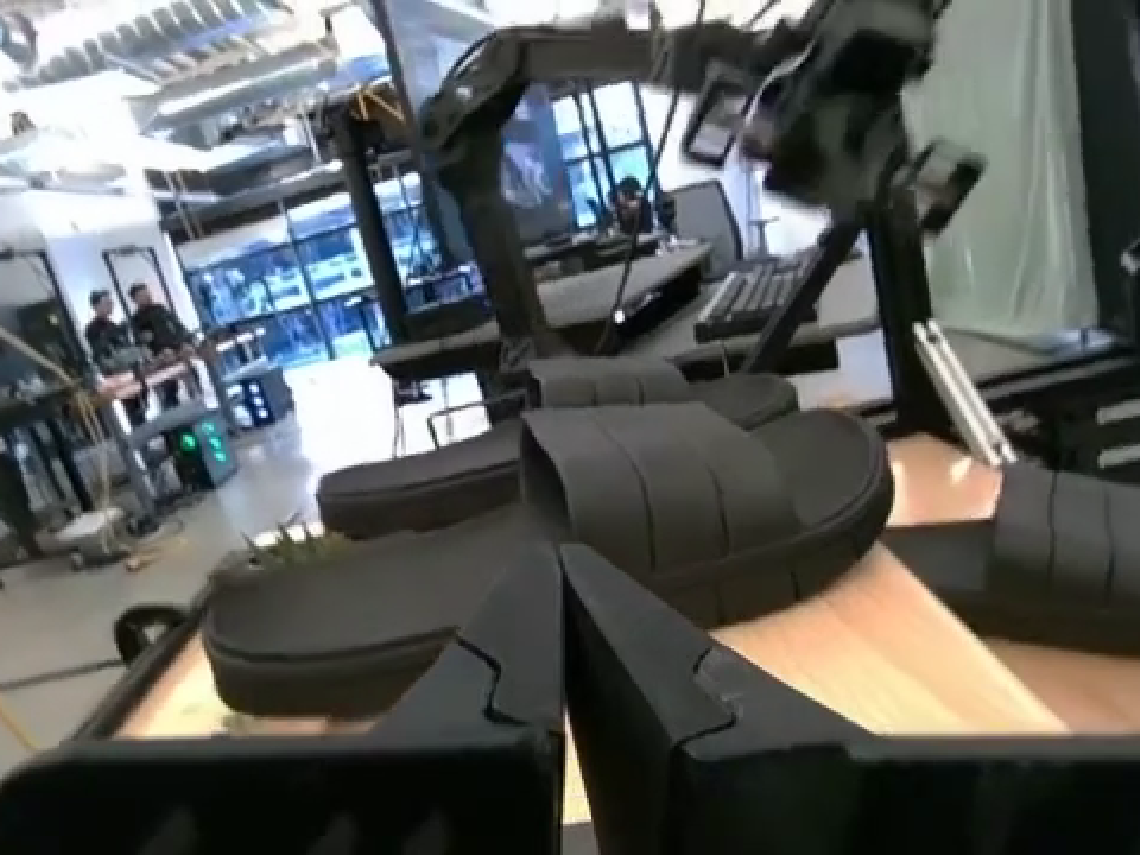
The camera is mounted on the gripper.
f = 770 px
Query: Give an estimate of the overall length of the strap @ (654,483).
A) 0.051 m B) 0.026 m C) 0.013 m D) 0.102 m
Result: D)
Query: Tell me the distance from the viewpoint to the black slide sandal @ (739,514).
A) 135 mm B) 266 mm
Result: B)
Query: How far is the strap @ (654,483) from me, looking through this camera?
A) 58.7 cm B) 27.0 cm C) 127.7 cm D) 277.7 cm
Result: B)
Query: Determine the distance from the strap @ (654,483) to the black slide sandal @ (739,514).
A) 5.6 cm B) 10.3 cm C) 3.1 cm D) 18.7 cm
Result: C)
